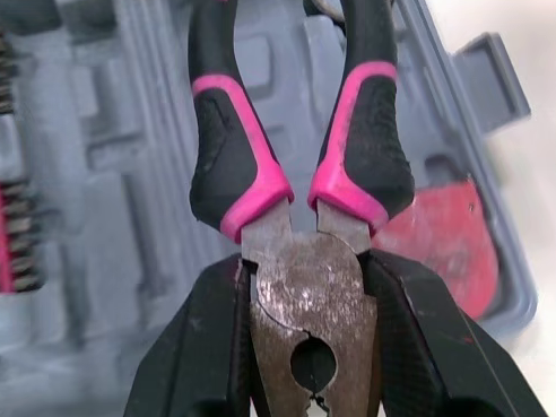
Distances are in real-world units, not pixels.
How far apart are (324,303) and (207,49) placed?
0.062 metres

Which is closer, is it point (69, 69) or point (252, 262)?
point (252, 262)

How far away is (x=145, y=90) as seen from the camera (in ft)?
0.634

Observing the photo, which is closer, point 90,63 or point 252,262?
point 252,262

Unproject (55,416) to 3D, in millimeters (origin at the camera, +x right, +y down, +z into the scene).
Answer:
(-87, 81, 167)

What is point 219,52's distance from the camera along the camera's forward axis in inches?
3.98

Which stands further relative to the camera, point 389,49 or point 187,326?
point 389,49

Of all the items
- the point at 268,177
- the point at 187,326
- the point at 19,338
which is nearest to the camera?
the point at 187,326

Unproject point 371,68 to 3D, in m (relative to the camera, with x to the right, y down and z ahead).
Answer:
(0.020, -0.031, 0.099)

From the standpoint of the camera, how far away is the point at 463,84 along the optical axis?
0.652ft

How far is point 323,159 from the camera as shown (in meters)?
0.094

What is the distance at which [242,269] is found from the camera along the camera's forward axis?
0.082 metres

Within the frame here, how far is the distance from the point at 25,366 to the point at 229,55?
15.4 cm

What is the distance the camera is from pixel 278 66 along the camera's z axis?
21.4cm

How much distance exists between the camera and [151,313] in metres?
0.177

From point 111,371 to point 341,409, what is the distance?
0.129m

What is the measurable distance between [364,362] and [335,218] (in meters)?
0.028

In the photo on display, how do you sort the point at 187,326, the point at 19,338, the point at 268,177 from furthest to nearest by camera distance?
1. the point at 19,338
2. the point at 268,177
3. the point at 187,326

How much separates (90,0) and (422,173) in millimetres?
168

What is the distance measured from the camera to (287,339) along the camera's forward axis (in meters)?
0.080

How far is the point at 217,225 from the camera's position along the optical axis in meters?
0.091

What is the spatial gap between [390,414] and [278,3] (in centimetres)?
20.2

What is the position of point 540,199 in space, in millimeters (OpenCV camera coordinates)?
(124, -4, 212)
